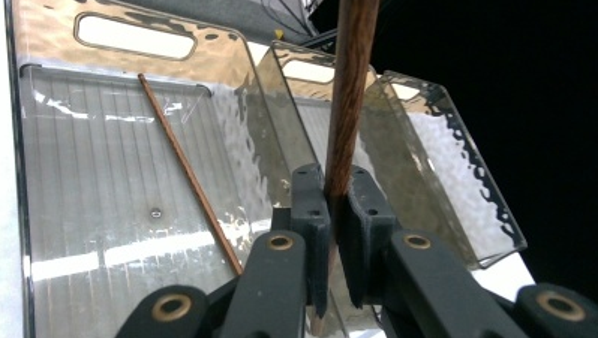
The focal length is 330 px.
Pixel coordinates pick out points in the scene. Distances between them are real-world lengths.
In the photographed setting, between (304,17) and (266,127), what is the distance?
1.57 meters

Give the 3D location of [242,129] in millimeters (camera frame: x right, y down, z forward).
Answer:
(-50, -35, 288)

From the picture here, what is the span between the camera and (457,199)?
49.5 centimetres

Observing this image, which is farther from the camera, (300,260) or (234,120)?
(234,120)

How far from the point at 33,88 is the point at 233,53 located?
0.15 m

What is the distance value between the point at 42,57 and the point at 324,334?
11.25 inches

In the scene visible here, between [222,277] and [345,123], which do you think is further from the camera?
[222,277]

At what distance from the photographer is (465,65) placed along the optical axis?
3.799ft

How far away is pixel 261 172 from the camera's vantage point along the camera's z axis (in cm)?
26.7

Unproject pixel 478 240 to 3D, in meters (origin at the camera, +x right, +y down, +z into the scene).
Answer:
(0.262, 0.104, 0.470)

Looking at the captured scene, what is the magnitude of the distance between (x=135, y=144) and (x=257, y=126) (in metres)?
0.10

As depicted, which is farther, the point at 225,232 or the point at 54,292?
the point at 225,232

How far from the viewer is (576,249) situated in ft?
3.27

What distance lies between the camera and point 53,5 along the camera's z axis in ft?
0.70

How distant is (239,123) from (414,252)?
0.24 m

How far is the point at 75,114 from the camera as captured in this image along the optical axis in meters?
0.24

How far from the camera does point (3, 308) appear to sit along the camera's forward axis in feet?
0.57

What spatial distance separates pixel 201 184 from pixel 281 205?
0.08 metres

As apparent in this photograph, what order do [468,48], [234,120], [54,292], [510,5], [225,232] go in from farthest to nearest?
[468,48]
[510,5]
[234,120]
[225,232]
[54,292]

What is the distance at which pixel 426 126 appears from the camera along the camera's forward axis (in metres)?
0.53

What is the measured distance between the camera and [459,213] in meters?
0.49

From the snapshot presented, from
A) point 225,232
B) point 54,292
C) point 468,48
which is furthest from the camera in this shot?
point 468,48

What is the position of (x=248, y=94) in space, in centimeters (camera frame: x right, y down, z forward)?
(-4.4, -6.4, 28.0)
